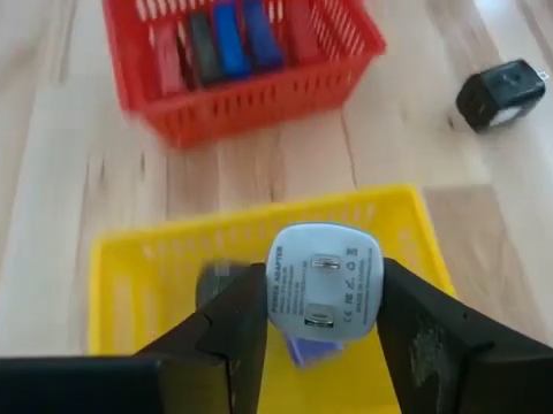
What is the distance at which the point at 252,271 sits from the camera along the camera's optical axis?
0.10 meters

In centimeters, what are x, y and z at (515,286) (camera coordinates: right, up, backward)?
(14.0, -4.7, -21.1)

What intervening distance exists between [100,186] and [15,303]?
8.2cm

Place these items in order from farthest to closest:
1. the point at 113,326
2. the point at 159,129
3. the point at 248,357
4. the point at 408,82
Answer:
the point at 408,82 → the point at 159,129 → the point at 113,326 → the point at 248,357

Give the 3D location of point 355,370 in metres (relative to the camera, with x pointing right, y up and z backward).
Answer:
(0.042, -0.087, -0.194)

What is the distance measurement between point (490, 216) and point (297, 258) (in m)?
0.19

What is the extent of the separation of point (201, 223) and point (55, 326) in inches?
4.44

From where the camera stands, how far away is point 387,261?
0.327 ft

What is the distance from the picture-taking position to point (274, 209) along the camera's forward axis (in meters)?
0.17

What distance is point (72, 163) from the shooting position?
9.98 inches

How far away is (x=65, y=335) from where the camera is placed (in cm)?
20.8

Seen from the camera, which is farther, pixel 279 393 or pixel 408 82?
pixel 408 82

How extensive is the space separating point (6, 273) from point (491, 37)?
382 millimetres

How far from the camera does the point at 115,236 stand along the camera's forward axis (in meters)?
0.17

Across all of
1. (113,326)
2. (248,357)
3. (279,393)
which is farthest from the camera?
(279,393)

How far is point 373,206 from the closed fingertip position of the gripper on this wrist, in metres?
0.08

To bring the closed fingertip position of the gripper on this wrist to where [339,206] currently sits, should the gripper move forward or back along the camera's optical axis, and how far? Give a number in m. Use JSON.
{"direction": "forward", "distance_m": 0.068}

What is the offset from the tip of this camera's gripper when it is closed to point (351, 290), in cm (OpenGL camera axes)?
(0.5, -0.1, 1.6)

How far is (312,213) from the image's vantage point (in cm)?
17.9

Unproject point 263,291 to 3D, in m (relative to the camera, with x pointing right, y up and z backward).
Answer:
(-0.003, -0.020, -0.088)

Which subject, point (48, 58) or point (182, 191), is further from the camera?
point (48, 58)

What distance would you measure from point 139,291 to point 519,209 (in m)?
0.23

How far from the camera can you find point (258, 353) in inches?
3.35

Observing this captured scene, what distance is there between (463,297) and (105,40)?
318 millimetres

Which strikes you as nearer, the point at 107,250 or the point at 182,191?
the point at 107,250

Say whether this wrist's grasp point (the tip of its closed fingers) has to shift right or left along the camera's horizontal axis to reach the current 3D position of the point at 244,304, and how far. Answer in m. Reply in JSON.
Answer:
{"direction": "left", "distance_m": 0.020}

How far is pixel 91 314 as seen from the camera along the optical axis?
15.4 cm
